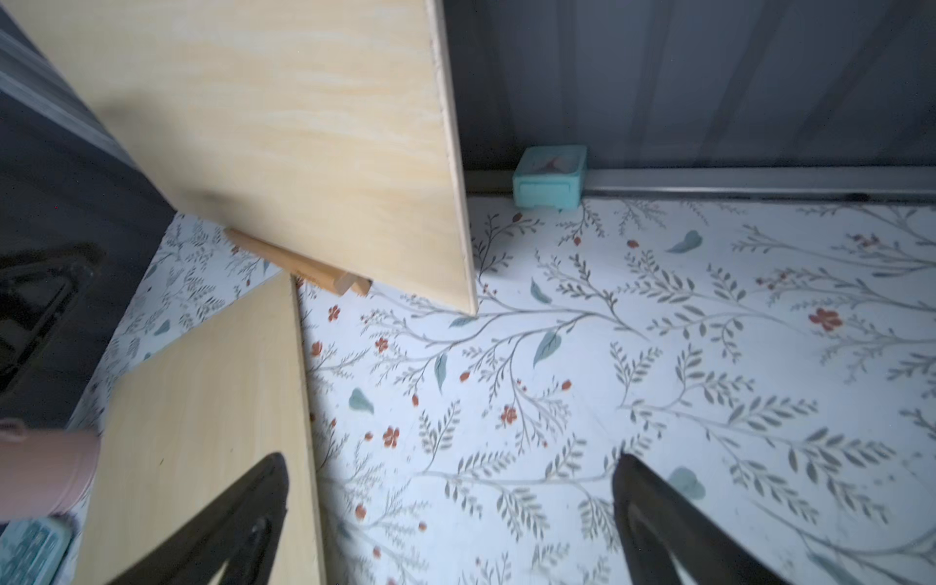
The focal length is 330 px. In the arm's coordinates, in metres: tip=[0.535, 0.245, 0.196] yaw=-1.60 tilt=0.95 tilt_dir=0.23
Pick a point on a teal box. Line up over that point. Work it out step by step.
Teal box: at (551, 169)
Where the gripper would land: (533, 463)
Gap right in the picture ~ 0.041 m
Gap up in the picture ~ 0.223 m
Picture right, in the arm's axes = (cos(yaw), sin(yaw)) = (cos(-1.60), sin(-1.60)) = (-0.029, -1.000)
Picture up, in the arm's axes = (-sin(yaw), cos(yaw)) = (1.000, -0.029)
Move = gap right * picture right + gap up * picture up = 0.041 * (-0.029, -1.000) + 0.223 * (1.000, -0.029) = (0.222, -0.047) m
Goal = tip + move = (0.535, 0.245) + (0.222, -0.047) = (0.757, 0.198) m
Distance to move = sqrt(0.222**2 + (-0.047)**2) = 0.227 m
Lined up already (within 0.02 m)? 0.227 >= 0.02, so no
